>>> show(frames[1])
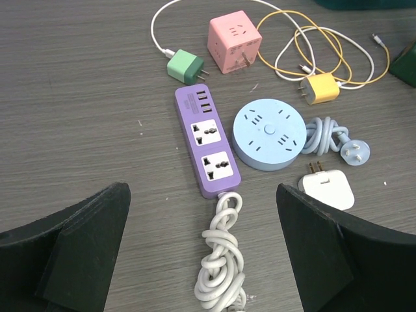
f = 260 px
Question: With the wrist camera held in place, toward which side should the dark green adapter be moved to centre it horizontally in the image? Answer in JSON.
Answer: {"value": "left"}

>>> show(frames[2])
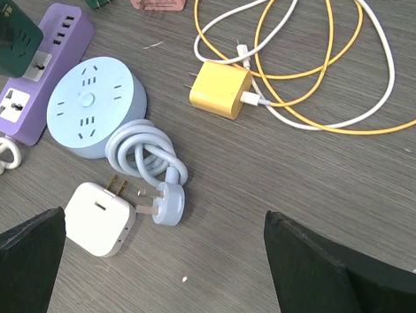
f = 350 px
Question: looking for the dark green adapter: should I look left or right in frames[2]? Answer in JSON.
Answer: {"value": "left"}

